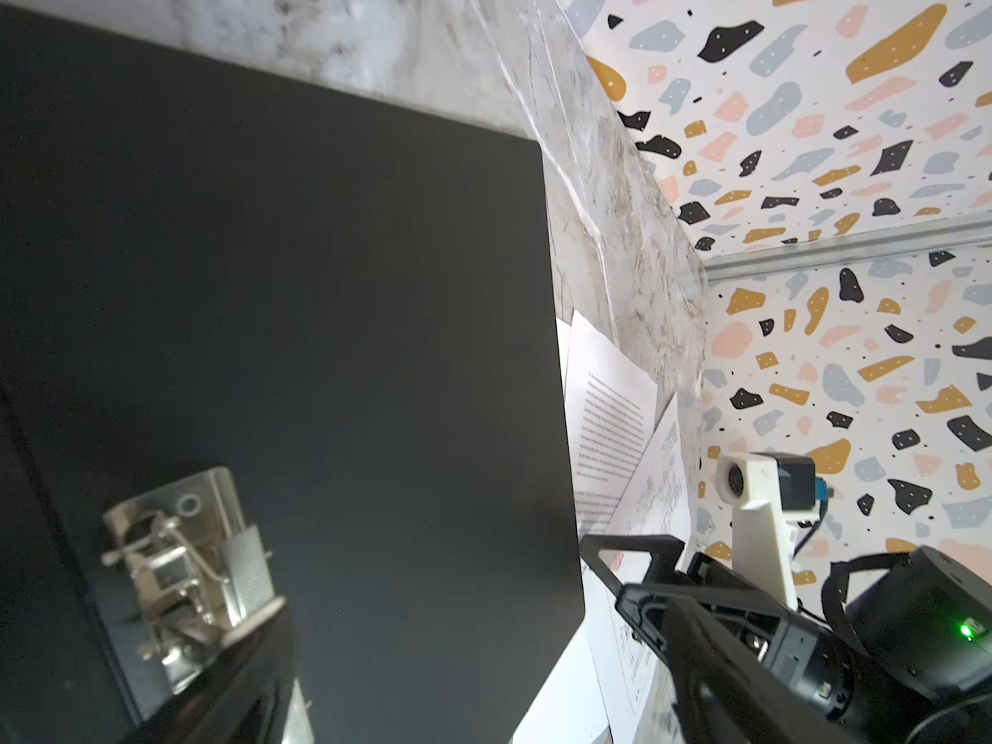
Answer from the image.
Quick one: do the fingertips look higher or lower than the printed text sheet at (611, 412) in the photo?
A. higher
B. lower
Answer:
B
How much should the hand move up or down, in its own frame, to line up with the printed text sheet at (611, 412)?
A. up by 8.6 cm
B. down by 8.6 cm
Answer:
B
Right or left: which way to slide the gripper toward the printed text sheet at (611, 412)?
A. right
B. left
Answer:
A
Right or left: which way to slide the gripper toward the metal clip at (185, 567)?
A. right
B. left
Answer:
B
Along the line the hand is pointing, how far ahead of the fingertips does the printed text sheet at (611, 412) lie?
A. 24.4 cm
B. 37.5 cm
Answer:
A
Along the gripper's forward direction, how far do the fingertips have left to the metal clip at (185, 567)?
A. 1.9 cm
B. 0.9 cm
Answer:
A
